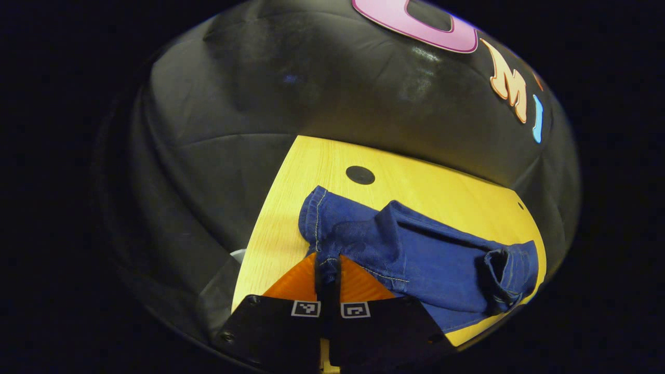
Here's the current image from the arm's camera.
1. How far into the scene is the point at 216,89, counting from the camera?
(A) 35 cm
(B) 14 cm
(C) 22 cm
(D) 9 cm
C
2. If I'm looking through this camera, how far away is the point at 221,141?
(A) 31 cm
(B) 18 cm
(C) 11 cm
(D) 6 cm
A
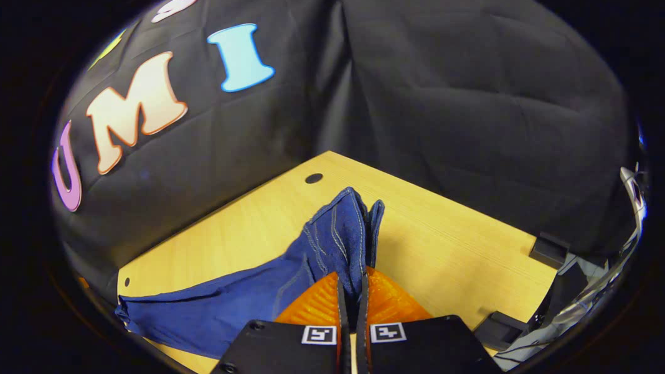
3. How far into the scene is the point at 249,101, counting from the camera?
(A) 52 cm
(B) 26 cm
A
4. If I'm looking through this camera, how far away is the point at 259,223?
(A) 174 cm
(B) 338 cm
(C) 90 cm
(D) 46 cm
D
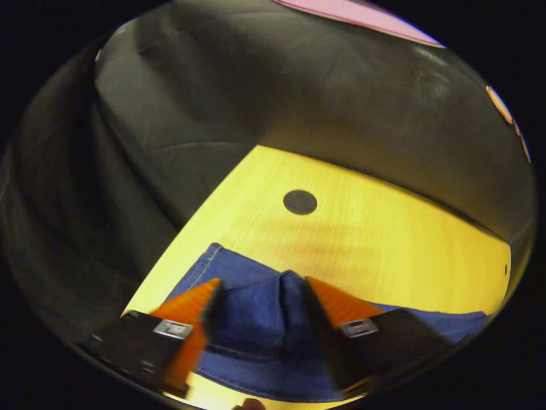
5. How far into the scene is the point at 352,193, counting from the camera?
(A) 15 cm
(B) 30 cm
B
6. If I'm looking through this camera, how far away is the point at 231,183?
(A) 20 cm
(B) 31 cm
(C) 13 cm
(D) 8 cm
B
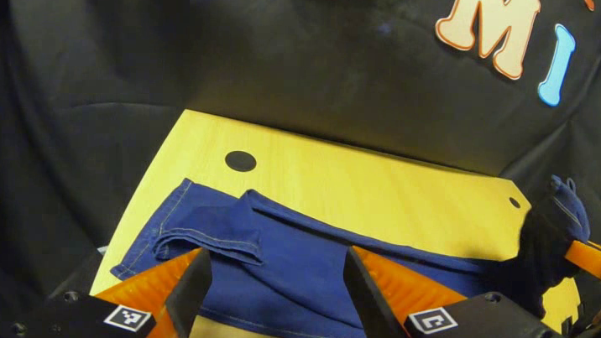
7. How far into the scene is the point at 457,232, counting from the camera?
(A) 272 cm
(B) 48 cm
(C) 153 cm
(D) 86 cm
B
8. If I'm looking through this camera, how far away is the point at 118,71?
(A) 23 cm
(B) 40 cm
B
